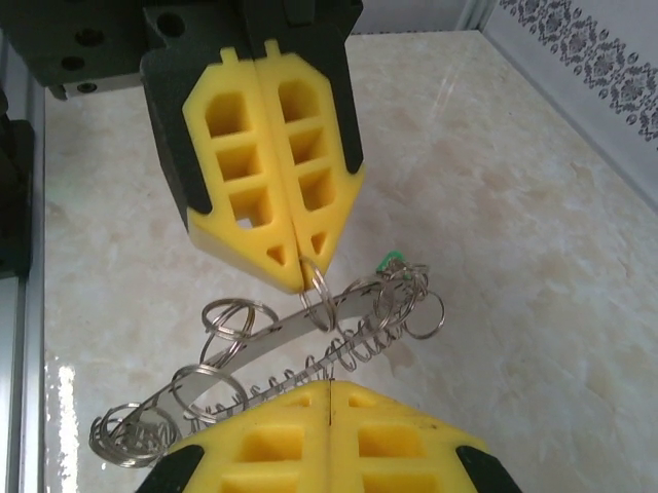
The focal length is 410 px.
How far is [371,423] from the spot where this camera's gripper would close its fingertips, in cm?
2.4

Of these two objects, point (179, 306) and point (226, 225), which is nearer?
point (226, 225)

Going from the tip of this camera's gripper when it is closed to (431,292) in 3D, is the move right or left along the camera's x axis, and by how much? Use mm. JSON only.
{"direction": "right", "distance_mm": 101}

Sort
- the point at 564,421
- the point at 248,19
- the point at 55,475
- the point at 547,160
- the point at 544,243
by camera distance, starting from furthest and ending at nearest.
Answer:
the point at 547,160 → the point at 544,243 → the point at 564,421 → the point at 55,475 → the point at 248,19

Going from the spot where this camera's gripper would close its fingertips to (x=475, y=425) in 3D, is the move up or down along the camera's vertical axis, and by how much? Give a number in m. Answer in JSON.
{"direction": "down", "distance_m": 0.111}

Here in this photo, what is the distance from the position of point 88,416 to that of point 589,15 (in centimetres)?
80.0

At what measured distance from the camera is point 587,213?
19.98 inches

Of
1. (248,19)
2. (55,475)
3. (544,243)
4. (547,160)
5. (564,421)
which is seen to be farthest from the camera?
(547,160)

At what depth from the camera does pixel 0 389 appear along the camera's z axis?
297 millimetres

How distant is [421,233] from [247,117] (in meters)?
0.362

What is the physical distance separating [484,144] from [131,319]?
48.3cm

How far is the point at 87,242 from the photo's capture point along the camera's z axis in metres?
0.375

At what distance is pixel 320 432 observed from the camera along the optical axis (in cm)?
6.8

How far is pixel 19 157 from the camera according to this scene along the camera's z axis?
0.411 m

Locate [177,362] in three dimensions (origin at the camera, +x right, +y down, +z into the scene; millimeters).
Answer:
(-123, 90, 327)

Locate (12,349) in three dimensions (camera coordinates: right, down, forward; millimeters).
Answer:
(-248, 78, 314)

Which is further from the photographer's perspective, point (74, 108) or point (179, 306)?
point (74, 108)

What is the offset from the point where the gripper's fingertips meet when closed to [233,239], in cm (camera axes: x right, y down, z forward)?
(-2.6, -3.8, 1.3)

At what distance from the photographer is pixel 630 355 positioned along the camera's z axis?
39.8 centimetres

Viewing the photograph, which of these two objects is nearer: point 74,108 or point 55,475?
point 55,475

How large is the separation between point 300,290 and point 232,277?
0.892 ft

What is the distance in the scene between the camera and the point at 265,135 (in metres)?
0.106

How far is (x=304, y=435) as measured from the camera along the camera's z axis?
2.68 inches

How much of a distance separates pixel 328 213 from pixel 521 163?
0.509 metres

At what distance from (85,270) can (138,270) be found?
0.146ft

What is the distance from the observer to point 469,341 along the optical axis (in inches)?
14.96

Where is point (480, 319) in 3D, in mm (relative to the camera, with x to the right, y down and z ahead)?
(148, 68, 395)
